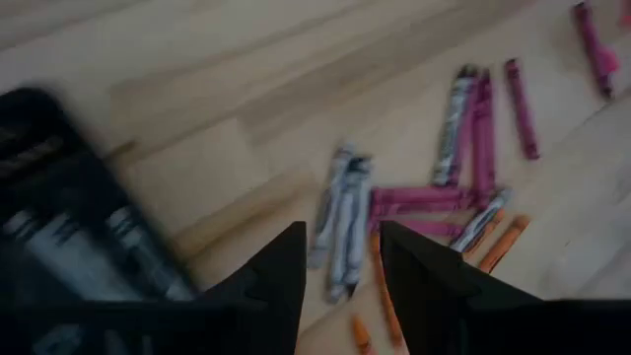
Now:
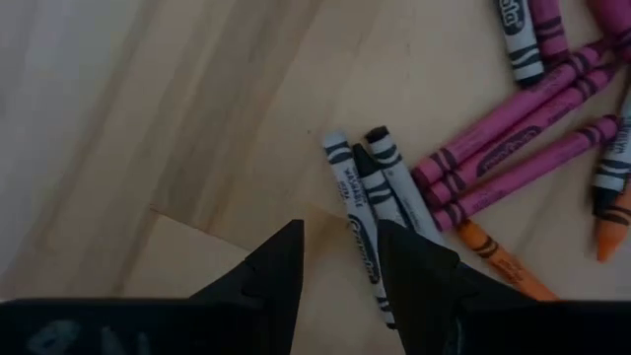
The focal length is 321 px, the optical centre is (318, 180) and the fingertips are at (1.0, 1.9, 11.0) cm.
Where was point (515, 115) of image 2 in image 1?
[426, 194]
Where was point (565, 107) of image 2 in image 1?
[446, 207]
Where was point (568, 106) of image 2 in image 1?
[447, 207]
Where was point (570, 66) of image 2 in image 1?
[456, 190]
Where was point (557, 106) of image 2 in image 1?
[443, 203]
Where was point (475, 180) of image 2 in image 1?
[394, 214]
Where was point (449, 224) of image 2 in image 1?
[370, 229]
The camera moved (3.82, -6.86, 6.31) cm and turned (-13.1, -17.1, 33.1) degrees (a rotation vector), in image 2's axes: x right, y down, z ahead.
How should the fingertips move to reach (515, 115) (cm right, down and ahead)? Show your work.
In image 1: (426, 194)
Lens distortion: small
With the camera's turn undone = (426, 194) rotated by (13.1, 17.1, -33.1) degrees = (515, 14)
Parallax in y = 14 - 115 = -101 px
Pixels from centre = 14 - 180 = -166 px
Depth = (focal length · move down - pixels from centre · move ahead) / parallax = (321 · (-6.86) - (-166) · 6.31) / (-101) = (-2202.06 - (-1047.46)) / (-101) = -1154.6 / (-101) = 11.4 cm
Right of the camera = (x - centre x) · depth / focal length = (515 - 318) · 11.4 / 321 = 7.0 cm
Down from the camera = (y - centre y) · depth / focal length = (115 - 180) · 11.4 / 321 = -2.3 cm
Offset = (right, down, depth) - fingertips = (7.0, -2.3, 11.4) - (1.0, 1.9, 11.0) = (6.0, -4.2, 0.4) cm
Is that point where the fingertips would close? no
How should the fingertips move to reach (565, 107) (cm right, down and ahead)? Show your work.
In image 1: (446, 207)
Lens distortion: small
With the camera's turn undone = (446, 207) rotated by (13.1, 17.1, -33.1) degrees = (547, 11)
Parallax in y = 11 - 107 = -96 px
Pixels from centre = 11 - 180 = -169 px
Depth = (focal length · move down - pixels from centre · move ahead) / parallax = (321 · (-6.86) - (-169) · 6.31) / (-96) = (-2202.06 - (-1066.39)) / (-96) = -1135.67 / (-96) = 11.8 cm
Right of the camera = (x - centre x) · depth / focal length = (565 - 318) · 11.8 / 321 = 9.1 cm
Down from the camera = (y - centre y) · depth / focal length = (107 - 180) · 11.8 / 321 = -2.7 cm
Offset = (right, down, depth) - fingertips = (9.1, -2.7, 11.8) - (1.0, 1.9, 11.0) = (8.1, -4.6, 0.8) cm
Is that point where the fingertips would close? no
